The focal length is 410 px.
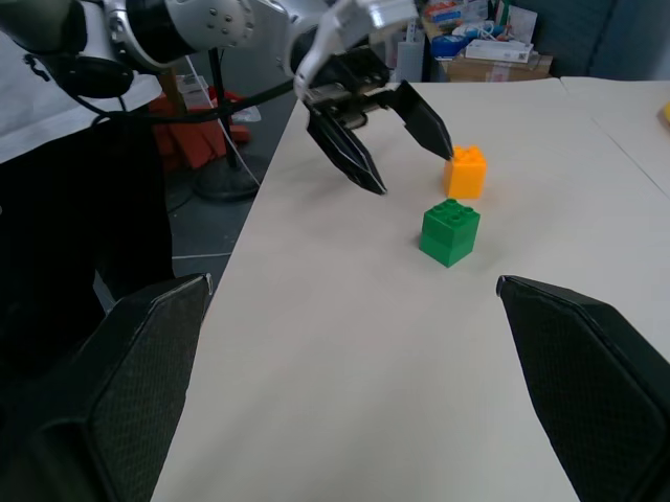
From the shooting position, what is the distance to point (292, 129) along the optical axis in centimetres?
52.5

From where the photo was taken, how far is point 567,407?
7.3 centimetres

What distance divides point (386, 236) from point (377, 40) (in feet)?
0.484

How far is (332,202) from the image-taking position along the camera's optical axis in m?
0.387

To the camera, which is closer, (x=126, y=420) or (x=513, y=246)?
(x=126, y=420)

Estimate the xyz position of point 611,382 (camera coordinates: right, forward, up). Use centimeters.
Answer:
(4.3, 6.3, -2.0)

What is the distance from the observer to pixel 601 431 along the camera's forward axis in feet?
0.213

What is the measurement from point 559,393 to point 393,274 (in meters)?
0.236

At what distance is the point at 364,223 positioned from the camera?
359mm

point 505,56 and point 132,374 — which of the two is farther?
point 505,56

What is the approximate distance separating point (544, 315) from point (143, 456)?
0.077 meters

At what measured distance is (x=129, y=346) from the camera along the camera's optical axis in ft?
0.204

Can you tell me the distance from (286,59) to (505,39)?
49.00 inches

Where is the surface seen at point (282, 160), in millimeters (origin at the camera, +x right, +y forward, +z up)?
(-54, 457, 99)

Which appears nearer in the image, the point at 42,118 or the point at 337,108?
the point at 337,108

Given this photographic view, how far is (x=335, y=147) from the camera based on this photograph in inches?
11.98

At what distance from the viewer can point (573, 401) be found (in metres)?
0.072

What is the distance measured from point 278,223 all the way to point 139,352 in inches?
11.91

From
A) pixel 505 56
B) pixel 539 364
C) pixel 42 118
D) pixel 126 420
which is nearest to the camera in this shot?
pixel 126 420

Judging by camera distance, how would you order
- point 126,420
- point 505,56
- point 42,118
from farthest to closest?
point 505,56
point 42,118
point 126,420

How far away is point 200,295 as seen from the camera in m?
0.093

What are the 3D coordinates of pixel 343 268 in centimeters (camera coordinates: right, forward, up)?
(1.0, 31.8, -1.4)

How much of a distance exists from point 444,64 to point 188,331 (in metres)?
1.355
